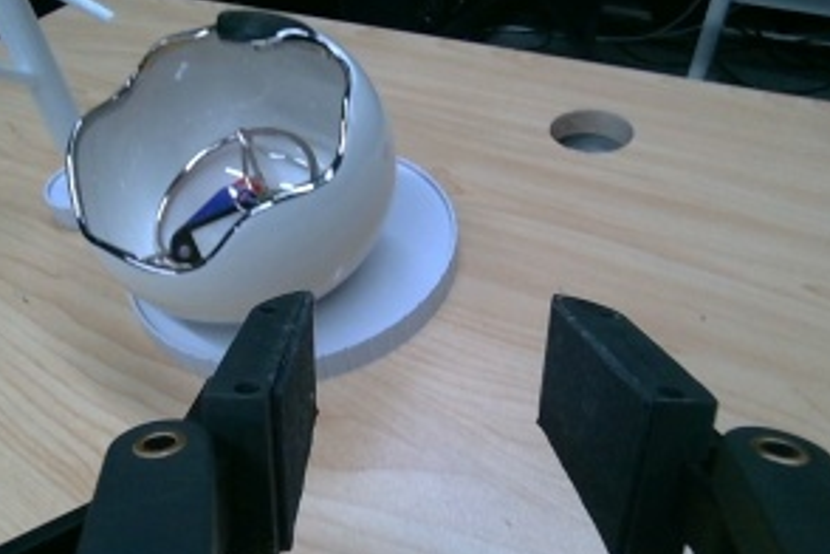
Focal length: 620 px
the white bowl span across: 122 mm
the white bowl depth value: 305 mm
